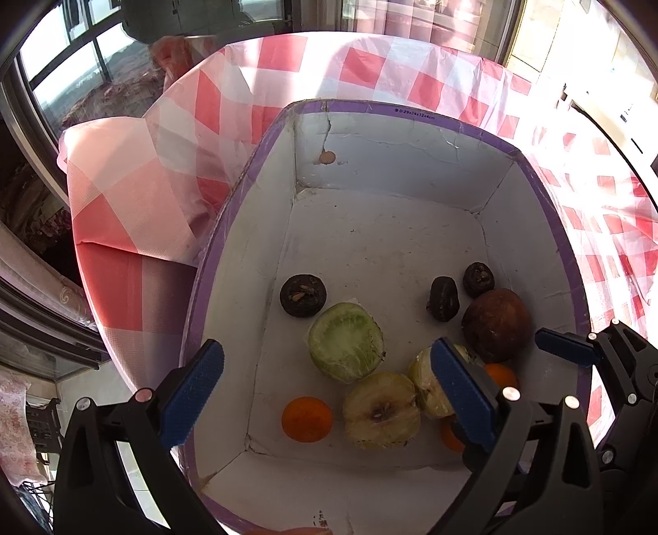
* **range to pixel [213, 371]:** 0.096 m
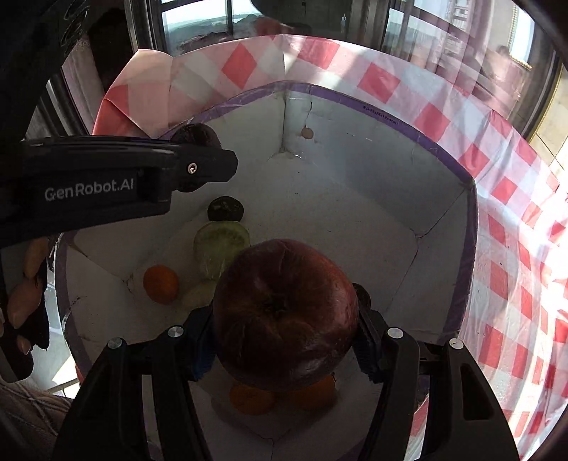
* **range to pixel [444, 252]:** 0.155 m
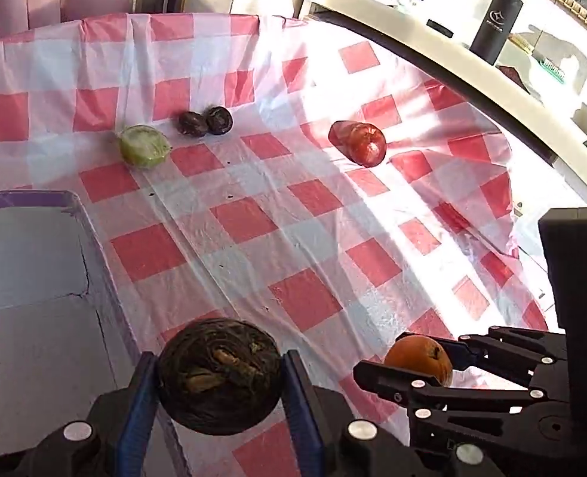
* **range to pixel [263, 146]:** 0.508 m
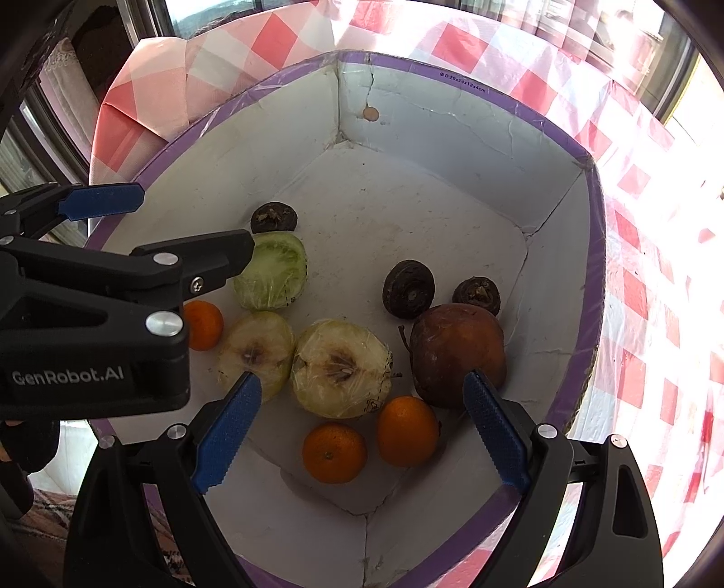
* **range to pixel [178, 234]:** 0.184 m
